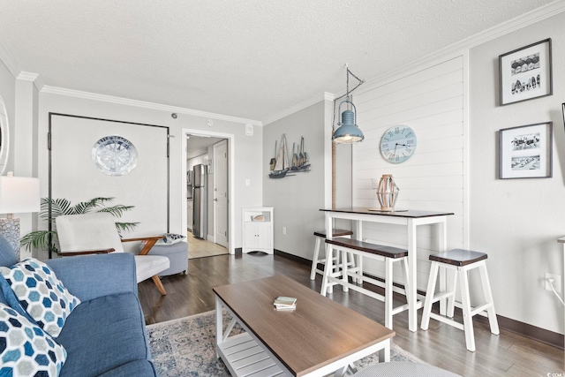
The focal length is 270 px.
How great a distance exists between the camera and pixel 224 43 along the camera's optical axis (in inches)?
92.3

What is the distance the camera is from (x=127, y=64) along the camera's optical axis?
2.70 meters

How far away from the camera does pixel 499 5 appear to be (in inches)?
74.4

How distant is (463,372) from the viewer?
1615 millimetres

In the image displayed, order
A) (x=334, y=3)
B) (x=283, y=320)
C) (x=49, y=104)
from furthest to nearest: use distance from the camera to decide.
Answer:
(x=49, y=104), (x=334, y=3), (x=283, y=320)

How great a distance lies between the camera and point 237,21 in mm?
2043

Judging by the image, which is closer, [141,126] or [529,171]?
[529,171]

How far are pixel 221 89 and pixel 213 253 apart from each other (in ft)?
9.04

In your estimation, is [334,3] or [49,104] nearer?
[334,3]

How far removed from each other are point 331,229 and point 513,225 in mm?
1539

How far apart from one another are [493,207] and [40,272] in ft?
10.3

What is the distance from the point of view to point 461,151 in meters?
2.38

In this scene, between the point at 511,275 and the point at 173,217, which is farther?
the point at 173,217

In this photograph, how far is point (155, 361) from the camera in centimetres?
168

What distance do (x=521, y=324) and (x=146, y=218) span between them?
4.29 m

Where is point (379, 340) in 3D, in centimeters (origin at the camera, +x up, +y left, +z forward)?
(-68, -44, 121)

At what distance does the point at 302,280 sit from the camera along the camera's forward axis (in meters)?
3.27

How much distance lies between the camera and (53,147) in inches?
133

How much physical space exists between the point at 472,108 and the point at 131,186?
4.15m

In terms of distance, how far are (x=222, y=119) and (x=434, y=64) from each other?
10.6ft

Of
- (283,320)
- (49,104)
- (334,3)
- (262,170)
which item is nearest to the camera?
(283,320)

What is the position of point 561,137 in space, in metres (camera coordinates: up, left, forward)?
(0.35, -1.93, 1.85)

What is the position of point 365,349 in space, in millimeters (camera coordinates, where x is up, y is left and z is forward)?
(-707, -367, 1178)
